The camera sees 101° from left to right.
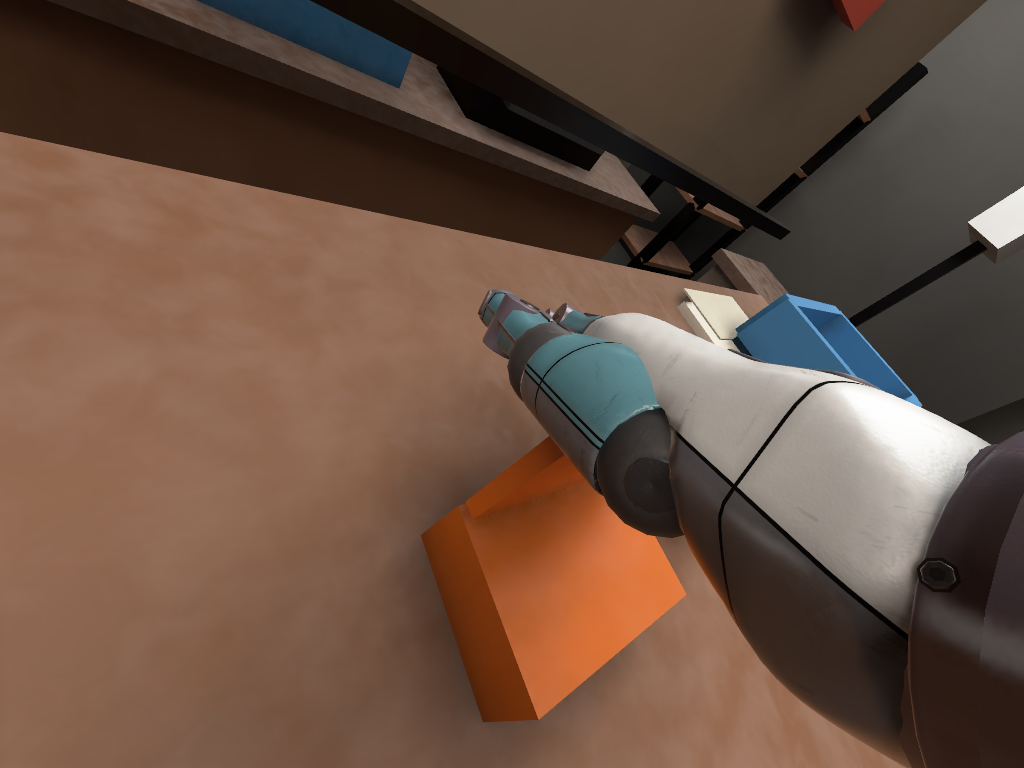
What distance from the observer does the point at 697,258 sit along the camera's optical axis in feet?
8.451

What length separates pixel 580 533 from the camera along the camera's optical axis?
0.852 ft

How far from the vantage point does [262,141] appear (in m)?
1.099

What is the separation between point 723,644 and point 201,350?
43.2cm

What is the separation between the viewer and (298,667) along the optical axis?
0.629 ft

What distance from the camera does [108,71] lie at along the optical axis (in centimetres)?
87.0

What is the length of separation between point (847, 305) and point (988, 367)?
58.9cm

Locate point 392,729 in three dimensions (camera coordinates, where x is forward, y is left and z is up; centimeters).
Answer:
(19.8, 5.6, -16.1)

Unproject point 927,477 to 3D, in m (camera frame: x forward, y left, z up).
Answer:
(0.058, -0.057, -0.013)

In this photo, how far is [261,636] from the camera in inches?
7.50

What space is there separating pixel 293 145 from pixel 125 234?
3.590ft

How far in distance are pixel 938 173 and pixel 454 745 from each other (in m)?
2.836

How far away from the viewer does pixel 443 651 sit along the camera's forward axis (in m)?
0.228

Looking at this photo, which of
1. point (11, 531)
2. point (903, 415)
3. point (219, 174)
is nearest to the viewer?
point (903, 415)

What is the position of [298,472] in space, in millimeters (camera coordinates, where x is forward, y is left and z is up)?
(238, 120, -50)

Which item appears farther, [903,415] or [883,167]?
[883,167]

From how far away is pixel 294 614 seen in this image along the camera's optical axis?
202 millimetres

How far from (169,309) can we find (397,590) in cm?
20.9

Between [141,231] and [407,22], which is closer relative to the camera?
[141,231]

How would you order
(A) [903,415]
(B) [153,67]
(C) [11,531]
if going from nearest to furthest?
(A) [903,415], (C) [11,531], (B) [153,67]

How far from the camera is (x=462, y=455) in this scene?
1.003ft

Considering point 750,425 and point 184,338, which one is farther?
point 184,338

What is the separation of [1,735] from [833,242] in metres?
2.910
